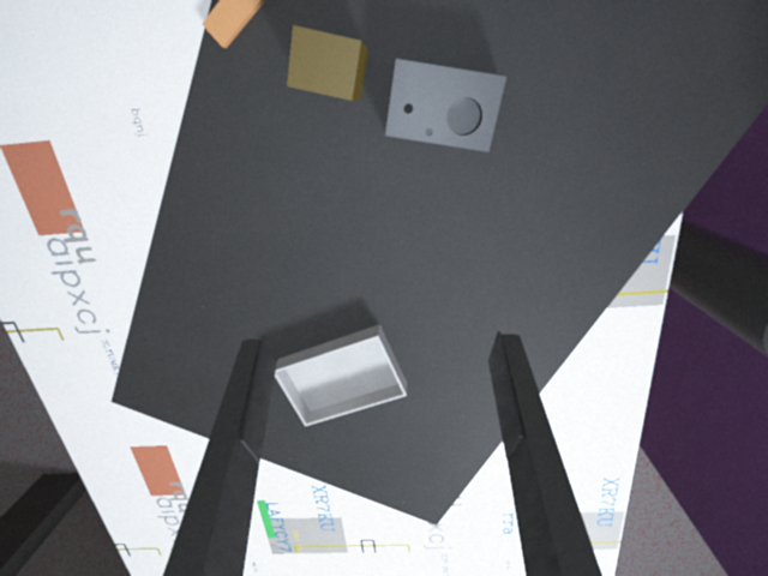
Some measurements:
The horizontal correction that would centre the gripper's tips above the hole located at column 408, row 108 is 2.5 in.
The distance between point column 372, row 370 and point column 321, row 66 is 11.9 in.
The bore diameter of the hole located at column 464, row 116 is 1.1 in.
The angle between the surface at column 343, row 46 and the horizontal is 0 degrees.
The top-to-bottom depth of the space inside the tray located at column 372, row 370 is 0.9 in.
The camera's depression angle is 66 degrees.
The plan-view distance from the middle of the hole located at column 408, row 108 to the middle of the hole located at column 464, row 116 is 1.8 in.
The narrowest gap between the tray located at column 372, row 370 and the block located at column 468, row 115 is 7.4 in.
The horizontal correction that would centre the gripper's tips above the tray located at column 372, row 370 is 8.5 in.
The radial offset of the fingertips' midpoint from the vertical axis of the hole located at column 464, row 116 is 3.0 in.
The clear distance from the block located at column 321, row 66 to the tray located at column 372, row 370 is 8.5 in.
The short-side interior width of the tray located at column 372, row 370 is 2.9 in.
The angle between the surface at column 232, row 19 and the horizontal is 0 degrees.
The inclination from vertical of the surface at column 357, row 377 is 90 degrees.
